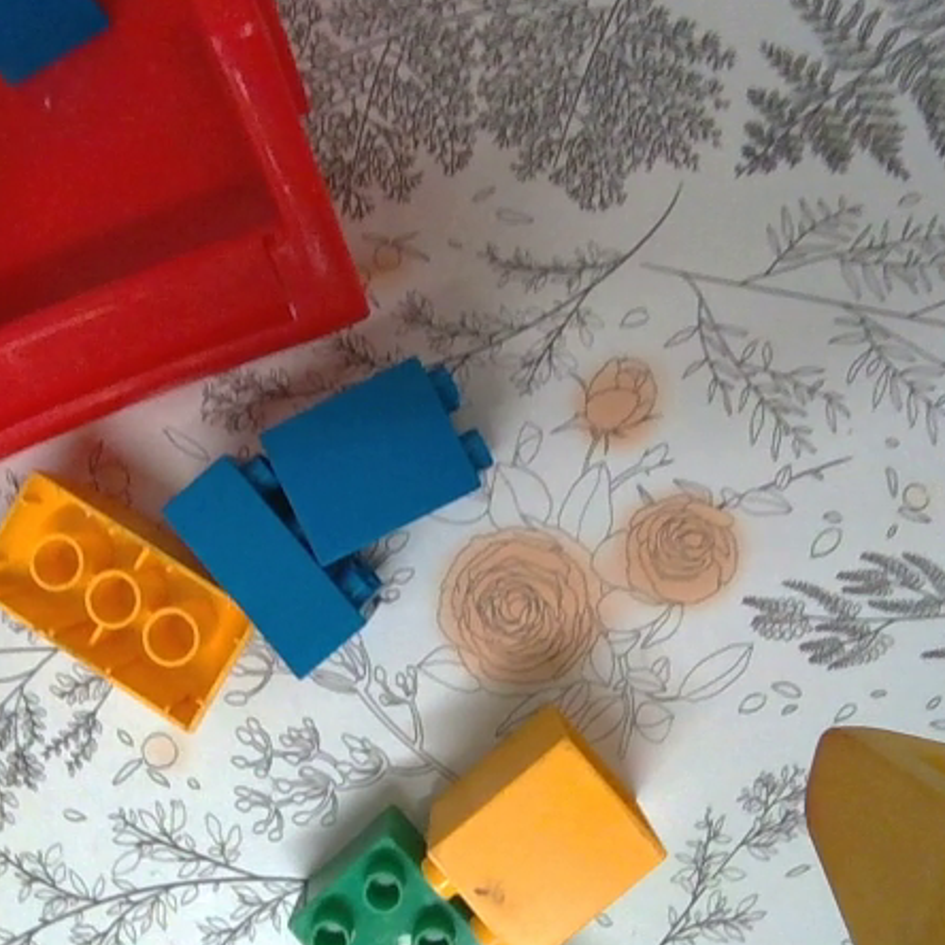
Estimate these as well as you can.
### Pretend the robot grabs the green studded brick at (382, 920) and brings it to the orange-yellow hollow-bottomed brick at (105, 601). Does the gripper carry it left or right in the frame?
left

### Given a maximum jaw aperture of 2 cm, is the orange-yellow hollow-bottomed brick at (105, 601) too wide to be grasped between the jaws? Write 1 for yes and 0 for no.
1

### I'm trying to figure out the layout here. Is the orange-yellow cube at (541, 835) on the left or the right of the orange-yellow hollow-bottomed brick at (105, 601) in the photo?
right

### in the picture, is the orange-yellow hollow-bottomed brick at (105, 601) down or up relative to the orange-yellow cube at (541, 835)?
up

### When the orange-yellow hollow-bottomed brick at (105, 601) is moved to the green studded brick at (382, 920), is the motion up or down in the image?
down

